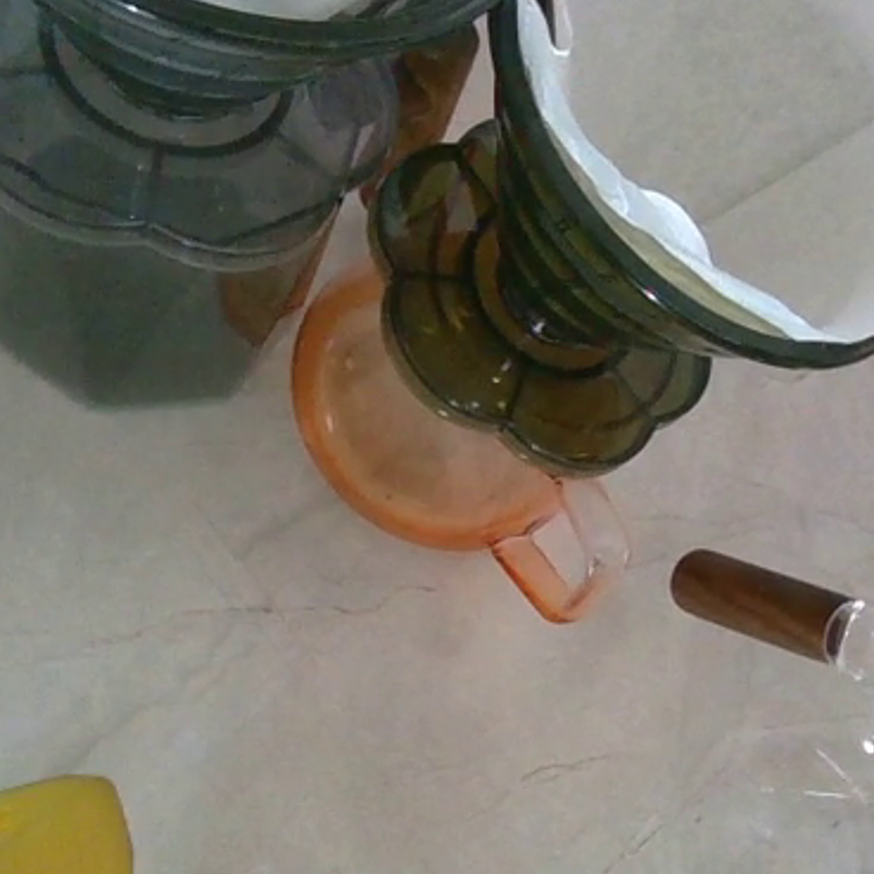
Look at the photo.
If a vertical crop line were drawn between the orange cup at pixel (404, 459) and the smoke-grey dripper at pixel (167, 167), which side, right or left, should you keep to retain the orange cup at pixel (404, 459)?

right

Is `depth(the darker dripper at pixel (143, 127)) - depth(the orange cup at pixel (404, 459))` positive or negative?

negative

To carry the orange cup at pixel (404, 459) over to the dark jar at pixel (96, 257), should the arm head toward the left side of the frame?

yes

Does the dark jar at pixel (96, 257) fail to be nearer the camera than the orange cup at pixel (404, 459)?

no

